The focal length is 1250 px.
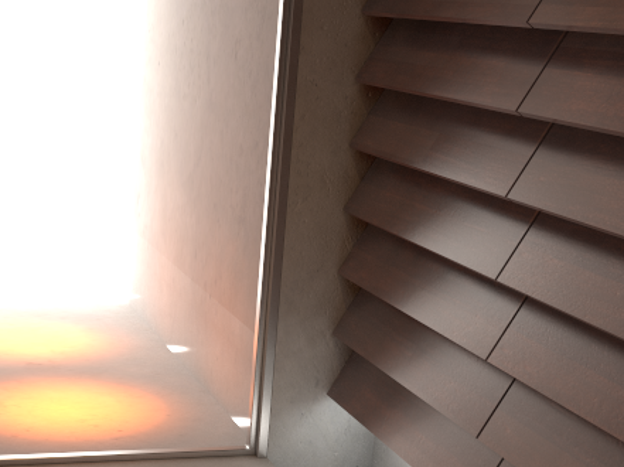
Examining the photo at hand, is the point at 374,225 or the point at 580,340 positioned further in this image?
the point at 374,225

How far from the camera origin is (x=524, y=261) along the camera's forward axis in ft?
9.09

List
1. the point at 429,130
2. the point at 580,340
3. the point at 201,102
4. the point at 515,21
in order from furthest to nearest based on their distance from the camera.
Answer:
the point at 201,102 > the point at 429,130 > the point at 515,21 > the point at 580,340

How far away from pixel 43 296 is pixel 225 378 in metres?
0.58

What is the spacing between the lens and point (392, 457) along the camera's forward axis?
3777 millimetres

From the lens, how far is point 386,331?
3516 millimetres

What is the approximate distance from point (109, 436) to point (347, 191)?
3.26 feet

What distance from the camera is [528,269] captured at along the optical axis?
2737 millimetres

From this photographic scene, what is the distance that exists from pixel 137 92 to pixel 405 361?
3.38 ft

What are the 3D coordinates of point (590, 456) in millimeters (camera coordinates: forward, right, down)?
(2519, 572, 457)

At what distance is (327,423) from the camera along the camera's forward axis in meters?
3.85

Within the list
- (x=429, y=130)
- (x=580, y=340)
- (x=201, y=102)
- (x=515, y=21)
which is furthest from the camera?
(x=201, y=102)

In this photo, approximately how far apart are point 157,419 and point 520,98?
154 cm

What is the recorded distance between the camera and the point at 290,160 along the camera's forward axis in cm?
366

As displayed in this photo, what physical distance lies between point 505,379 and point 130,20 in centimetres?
142

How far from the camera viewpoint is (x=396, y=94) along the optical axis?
362 cm

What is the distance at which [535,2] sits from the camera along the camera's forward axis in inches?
108

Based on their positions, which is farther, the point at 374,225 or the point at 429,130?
the point at 374,225

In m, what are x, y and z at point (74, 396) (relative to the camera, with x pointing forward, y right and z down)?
(3.60, -0.67, 0.46)

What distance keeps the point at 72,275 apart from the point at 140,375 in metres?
0.35

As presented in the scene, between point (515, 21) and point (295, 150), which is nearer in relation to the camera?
point (515, 21)

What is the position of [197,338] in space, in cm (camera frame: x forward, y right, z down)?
(369, -33, 31)

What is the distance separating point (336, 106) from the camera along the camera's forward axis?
12.1 ft
